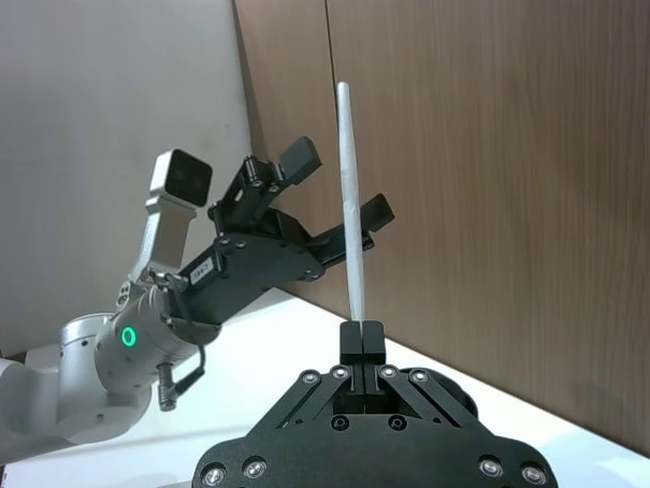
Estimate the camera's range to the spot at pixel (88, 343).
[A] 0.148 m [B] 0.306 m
B
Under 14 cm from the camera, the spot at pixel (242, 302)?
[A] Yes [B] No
B
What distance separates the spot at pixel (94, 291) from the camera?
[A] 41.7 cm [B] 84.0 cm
B
